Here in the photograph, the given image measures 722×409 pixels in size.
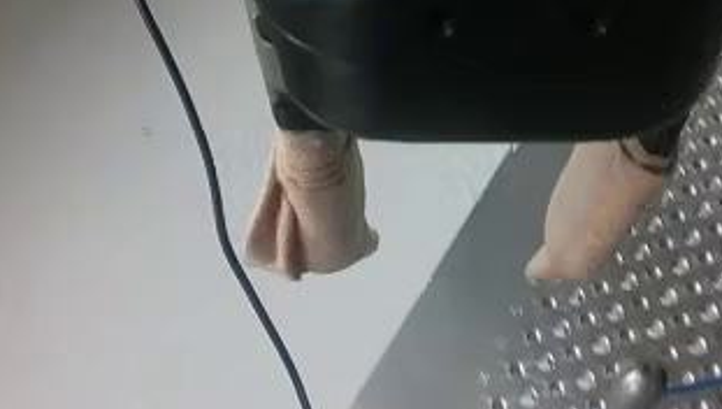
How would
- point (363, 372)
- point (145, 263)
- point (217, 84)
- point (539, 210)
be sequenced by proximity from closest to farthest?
point (363, 372), point (539, 210), point (145, 263), point (217, 84)

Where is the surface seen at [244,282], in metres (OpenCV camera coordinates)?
(-0.058, 0.039, 0.362)

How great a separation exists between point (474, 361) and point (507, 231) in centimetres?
7.8

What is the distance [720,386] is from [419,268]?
157 mm

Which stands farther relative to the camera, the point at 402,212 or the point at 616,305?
the point at 402,212

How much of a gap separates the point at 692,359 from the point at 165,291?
27.3 cm

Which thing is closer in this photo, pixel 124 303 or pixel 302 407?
pixel 302 407

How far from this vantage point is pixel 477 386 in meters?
0.329

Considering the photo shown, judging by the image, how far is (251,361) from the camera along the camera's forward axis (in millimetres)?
359

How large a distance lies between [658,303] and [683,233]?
0.046m

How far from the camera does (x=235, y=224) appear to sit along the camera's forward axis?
424 mm

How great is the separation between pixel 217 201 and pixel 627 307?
21.0cm

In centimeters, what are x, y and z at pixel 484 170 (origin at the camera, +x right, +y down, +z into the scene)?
(7.2, -2.0, 41.0)

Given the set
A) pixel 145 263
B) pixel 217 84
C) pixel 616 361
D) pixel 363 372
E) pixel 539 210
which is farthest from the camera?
pixel 217 84

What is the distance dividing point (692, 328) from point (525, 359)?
0.270ft

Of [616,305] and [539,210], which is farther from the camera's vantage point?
[539,210]

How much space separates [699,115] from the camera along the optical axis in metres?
0.408

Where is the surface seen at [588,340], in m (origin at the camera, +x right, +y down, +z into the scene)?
(0.110, 0.066, 0.334)

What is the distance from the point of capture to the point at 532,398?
32.2 centimetres

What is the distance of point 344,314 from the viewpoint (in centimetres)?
36.6

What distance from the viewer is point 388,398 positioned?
33.2cm

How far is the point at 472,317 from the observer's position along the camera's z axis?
0.351m

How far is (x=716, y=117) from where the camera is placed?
40.6 centimetres
